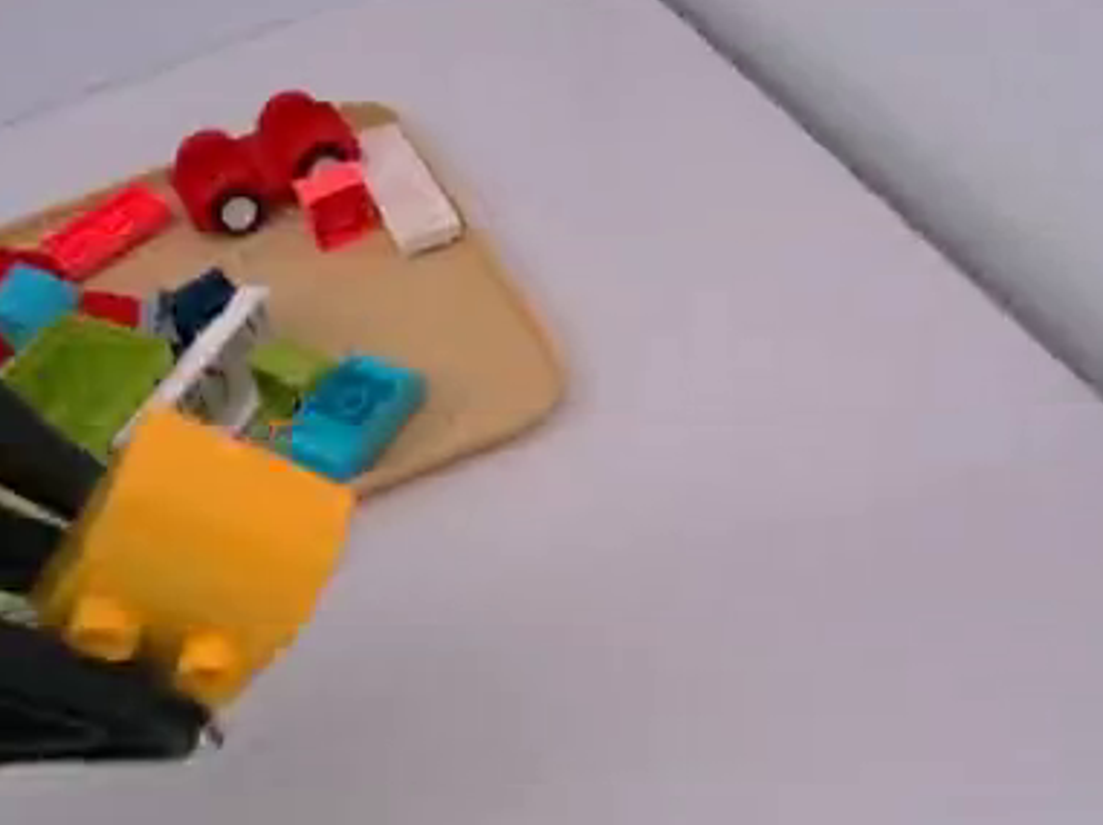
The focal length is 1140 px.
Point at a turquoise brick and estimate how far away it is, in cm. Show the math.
Position in the image: (357, 412)
Edge pixels: (310, 382), (390, 444)
Apparent size = sqrt((390 - 310)**2 + (444 - 382)**2) = 101 px
Physical size ~ 4.3 cm
Depth = focal length * physical size / apparent size = 1140 * 4.3 / 101 = 48.5 cm
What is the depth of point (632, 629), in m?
0.41
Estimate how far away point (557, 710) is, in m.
0.40
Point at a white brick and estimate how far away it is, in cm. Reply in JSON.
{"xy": [406, 189], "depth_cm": 56.5}
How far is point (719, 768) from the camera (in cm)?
37.5
